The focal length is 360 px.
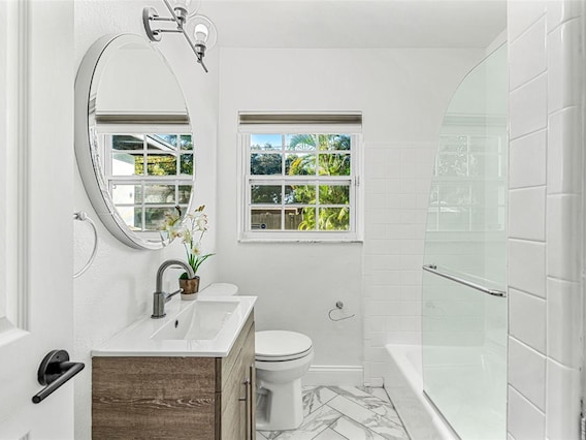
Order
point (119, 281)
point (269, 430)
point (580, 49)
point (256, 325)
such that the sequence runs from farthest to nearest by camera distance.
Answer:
point (256, 325) > point (269, 430) > point (119, 281) > point (580, 49)

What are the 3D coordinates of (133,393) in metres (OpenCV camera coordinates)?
(-0.50, 0.54, 1.12)

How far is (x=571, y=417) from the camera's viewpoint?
602 mm

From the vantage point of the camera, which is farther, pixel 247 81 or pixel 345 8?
pixel 247 81

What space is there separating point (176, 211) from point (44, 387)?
1241 millimetres

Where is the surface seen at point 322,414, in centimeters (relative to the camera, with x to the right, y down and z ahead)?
(19, 124, 228)

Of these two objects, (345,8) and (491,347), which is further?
(345,8)

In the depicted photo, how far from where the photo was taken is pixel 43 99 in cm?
64

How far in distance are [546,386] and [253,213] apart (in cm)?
237

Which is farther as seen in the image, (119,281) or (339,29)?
(339,29)

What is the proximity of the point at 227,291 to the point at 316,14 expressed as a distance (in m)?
1.89

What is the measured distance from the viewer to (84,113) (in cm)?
115

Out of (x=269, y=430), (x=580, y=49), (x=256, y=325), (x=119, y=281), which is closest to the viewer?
(x=580, y=49)

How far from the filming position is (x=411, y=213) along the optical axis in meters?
2.71

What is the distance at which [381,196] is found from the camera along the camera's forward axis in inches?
107

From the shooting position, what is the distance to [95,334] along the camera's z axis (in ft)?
3.94

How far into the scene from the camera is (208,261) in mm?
2522

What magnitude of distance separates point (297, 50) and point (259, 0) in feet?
2.07

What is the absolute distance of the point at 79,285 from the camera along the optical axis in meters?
1.14

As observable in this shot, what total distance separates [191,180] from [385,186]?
146 cm

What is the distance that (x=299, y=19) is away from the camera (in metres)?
2.35

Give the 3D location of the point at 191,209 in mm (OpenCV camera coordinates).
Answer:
(-592, -63, 2103)

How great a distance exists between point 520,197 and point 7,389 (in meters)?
0.97
